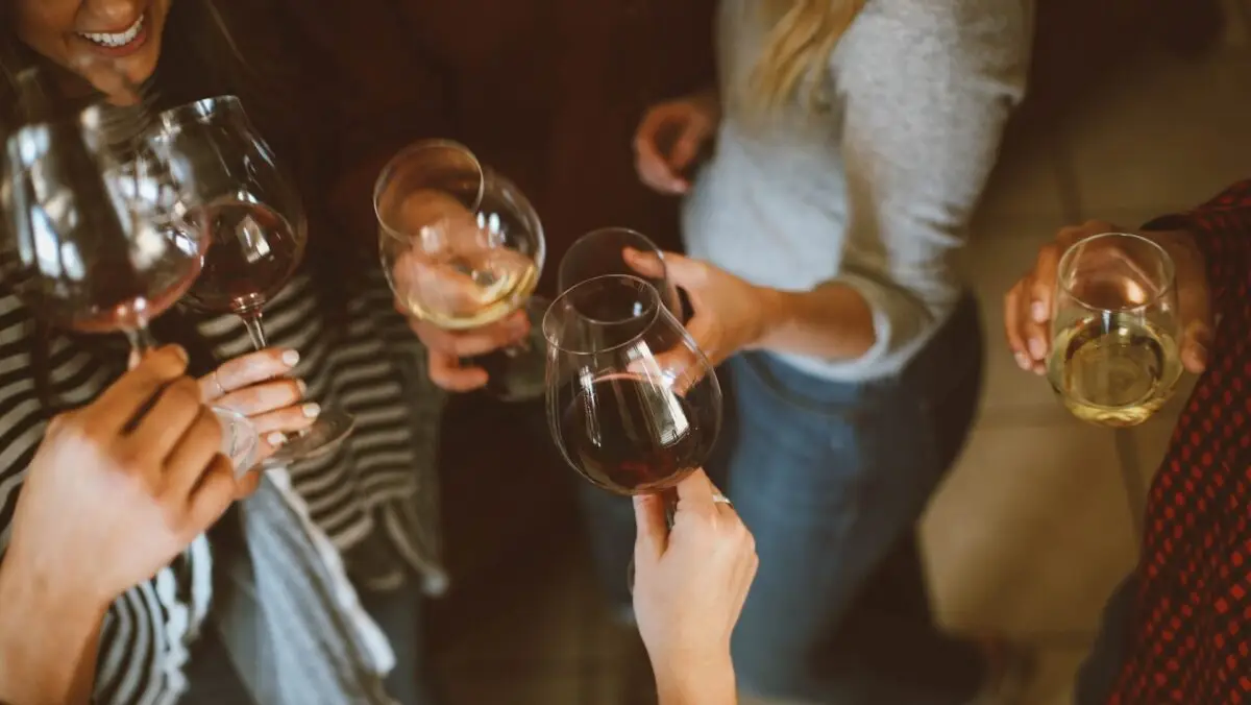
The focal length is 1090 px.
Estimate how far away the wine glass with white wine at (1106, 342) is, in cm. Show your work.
Opposite edges: (1117, 232), (1117, 427)
Physical size ≈ 12.9 cm
Size in the image = 427 − 232 = 195 px
Distance from the camera = focal length × physical size / size in the image = 1090 × 12.9 / 195 = 72.1 cm
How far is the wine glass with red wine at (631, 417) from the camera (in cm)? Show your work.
Opposite edges: (631, 275), (631, 496)
Physical size ≈ 12.2 cm
Size in the image = 496 − 275 = 221 px
Distance from the camera = focal length × physical size / size in the image = 1090 × 12.2 / 221 = 60.2 cm
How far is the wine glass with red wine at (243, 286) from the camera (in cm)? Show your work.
Opposite edges: (210, 96), (291, 464)
Physical size ≈ 24.5 cm
Size in the image = √((291 − 210)² + (464 − 96)²) = 377 px
Distance from the camera = focal length × physical size / size in the image = 1090 × 24.5 / 377 = 70.8 cm
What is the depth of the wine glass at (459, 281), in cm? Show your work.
Opposite edges: (402, 149), (539, 396)
Physical size ≈ 20.6 cm
Size in the image = √((539 − 402)² + (396 − 149)²) = 282 px
Distance from the camera = focal length × physical size / size in the image = 1090 × 20.6 / 282 = 79.6 cm
